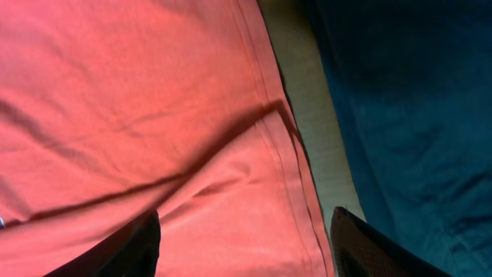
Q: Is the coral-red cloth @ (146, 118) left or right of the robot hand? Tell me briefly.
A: Left.
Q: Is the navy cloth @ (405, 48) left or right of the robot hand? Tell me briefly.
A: Right.
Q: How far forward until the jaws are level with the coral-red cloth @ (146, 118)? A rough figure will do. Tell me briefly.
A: About 0.12 meters, forward only.
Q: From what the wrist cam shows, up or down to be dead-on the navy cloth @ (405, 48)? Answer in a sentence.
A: Move the hand up.
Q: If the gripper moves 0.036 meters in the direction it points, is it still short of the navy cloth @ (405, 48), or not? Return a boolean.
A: True
